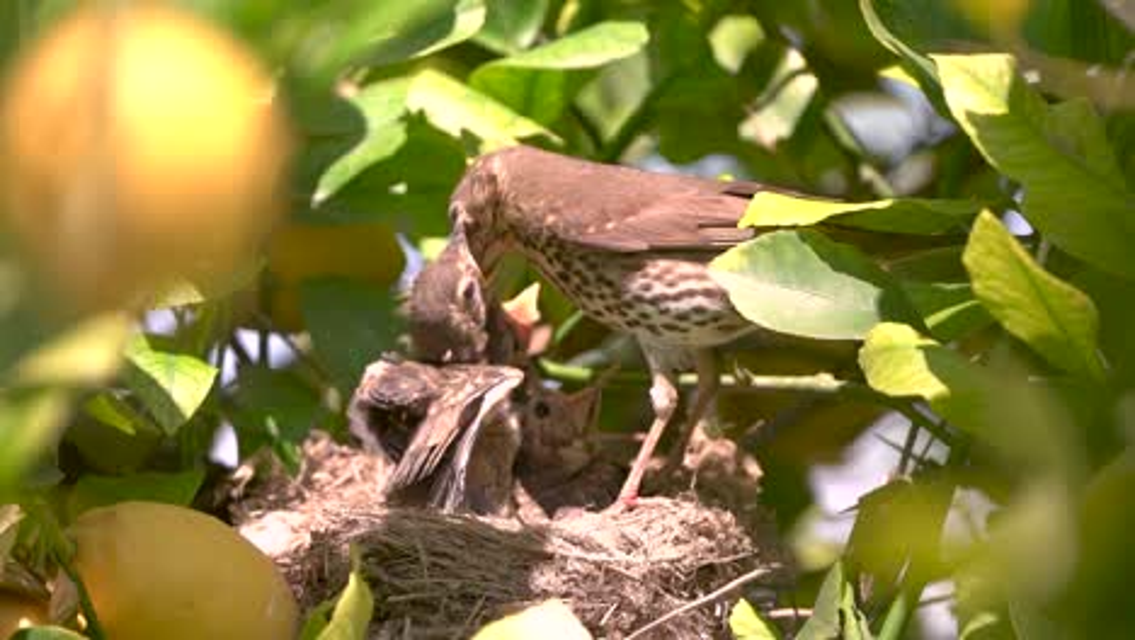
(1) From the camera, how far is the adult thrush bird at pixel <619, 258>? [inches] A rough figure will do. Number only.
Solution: 37
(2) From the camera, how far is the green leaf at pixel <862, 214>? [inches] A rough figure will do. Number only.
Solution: 28
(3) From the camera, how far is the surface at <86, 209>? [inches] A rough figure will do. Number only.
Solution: 16
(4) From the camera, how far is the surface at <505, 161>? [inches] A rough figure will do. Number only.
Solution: 36
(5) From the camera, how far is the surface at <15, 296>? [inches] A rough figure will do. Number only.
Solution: 16
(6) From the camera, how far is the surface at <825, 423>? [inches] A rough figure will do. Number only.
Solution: 36
